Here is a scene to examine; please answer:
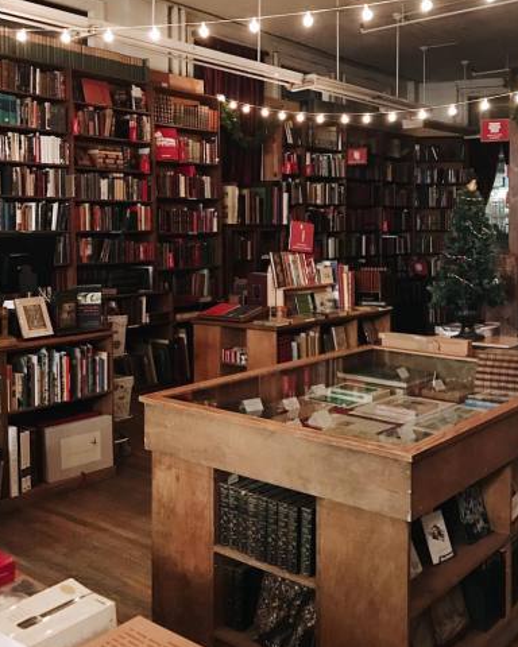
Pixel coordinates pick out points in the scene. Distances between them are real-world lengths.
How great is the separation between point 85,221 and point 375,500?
5328mm

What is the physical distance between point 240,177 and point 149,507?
209 inches

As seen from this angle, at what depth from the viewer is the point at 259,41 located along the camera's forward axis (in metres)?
8.67

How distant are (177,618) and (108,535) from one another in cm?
134

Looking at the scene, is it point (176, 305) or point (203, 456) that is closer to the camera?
point (203, 456)

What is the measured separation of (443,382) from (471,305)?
3054 mm

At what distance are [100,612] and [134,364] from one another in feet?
19.0

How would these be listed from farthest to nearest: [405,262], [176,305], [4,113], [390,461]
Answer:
[405,262]
[176,305]
[4,113]
[390,461]

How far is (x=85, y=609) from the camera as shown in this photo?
71.9 inches

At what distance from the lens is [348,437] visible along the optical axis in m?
2.52

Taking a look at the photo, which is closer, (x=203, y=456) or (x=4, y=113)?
(x=203, y=456)

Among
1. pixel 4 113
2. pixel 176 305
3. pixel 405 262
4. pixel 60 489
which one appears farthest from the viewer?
pixel 405 262

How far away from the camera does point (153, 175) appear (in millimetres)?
7597

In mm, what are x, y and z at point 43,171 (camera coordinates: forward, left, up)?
(6680, 1905, 1344)

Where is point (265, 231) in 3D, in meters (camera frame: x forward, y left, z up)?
(9.25, -0.07, 1.13)

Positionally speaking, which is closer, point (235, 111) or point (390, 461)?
point (390, 461)

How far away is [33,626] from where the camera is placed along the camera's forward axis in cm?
175

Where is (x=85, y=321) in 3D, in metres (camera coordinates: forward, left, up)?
(5.00, 1.14, 0.01)

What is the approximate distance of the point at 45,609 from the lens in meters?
1.83

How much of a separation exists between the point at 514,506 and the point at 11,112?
5151 mm

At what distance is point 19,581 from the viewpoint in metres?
2.15

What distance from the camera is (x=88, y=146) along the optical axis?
23.5ft

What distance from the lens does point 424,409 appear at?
3060 millimetres
